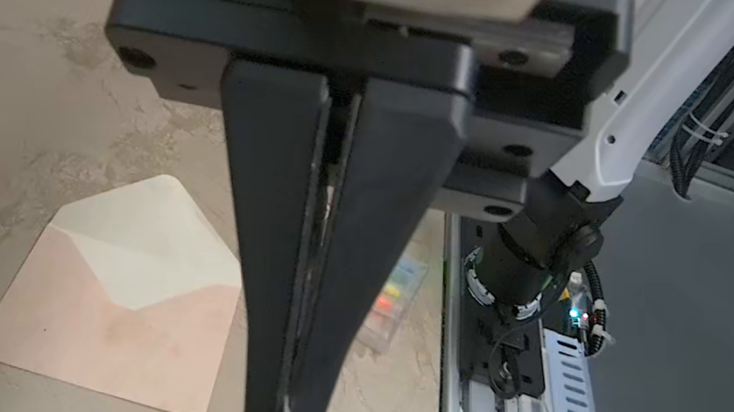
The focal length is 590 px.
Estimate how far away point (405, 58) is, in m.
0.108
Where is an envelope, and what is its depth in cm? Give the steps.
Position in the image: (117, 306)
Opposite edges: (87, 387), (149, 178)
Size in the image = √((149 − 87)² + (387 − 178)²) = 218 px
Actual size ≈ 17.6 cm
Distance from the camera = focal length × actual size / size in the image = 590 × 17.6 / 218 = 47.6 cm
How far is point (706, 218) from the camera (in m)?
0.706
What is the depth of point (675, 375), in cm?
53.2
